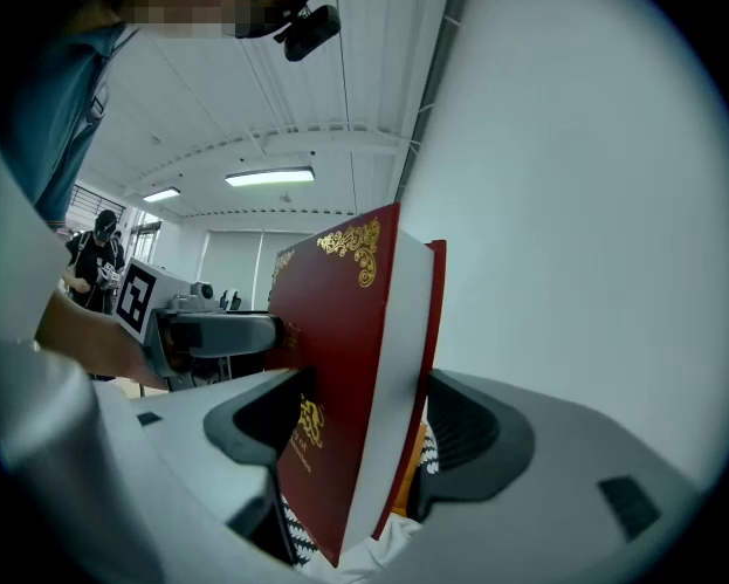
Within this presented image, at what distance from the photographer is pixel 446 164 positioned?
30.45 inches

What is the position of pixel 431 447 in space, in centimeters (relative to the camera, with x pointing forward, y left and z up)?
(52.2, -25.1, -59.2)

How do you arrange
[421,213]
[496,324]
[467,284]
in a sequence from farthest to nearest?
[421,213] → [467,284] → [496,324]

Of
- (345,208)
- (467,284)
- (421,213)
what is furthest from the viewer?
(345,208)

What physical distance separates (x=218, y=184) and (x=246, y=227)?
1.201 m

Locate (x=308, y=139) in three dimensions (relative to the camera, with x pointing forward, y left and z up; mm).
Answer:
(1333, 540, 1453)

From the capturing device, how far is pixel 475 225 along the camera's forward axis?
1.790 feet

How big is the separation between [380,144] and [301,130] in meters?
0.807

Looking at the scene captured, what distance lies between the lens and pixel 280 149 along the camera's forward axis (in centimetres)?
135.9

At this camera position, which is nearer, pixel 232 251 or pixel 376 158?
pixel 376 158

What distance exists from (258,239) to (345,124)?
2.964m

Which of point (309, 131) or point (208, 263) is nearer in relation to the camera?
point (309, 131)

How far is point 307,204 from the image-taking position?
2.817 m

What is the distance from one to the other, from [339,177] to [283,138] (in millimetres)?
885

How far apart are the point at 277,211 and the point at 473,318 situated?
3.718 meters

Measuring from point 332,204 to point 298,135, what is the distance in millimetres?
1475

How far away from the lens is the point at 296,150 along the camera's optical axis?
1401 mm

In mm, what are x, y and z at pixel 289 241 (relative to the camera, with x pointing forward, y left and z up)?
(3311, 1500, 1004)

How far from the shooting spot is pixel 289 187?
7.662ft

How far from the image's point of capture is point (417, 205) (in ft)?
4.587

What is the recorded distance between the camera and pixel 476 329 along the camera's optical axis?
0.512 meters

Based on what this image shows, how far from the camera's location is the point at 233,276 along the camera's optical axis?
10.784 feet
